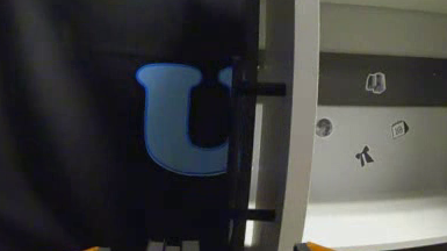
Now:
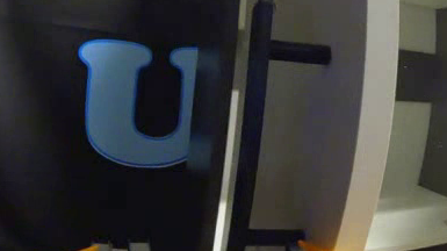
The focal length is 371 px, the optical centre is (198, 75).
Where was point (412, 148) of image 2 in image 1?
out of view
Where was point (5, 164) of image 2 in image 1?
[73, 175]
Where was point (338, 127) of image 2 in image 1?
[285, 138]
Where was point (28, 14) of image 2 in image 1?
[88, 43]
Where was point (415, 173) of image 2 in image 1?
out of view
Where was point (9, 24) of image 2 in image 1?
[72, 53]
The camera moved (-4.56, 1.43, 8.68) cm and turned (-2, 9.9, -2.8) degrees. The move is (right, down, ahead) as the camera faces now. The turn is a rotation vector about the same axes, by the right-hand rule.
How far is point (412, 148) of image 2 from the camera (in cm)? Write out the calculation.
Same point in image 1: out of view, so can't triangulate
Depth ~ 68.6 cm
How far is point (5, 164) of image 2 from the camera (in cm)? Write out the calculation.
Same point in image 1: (73, 175)
Lens distortion: too large to triangulate
Depth ~ 73.2 cm
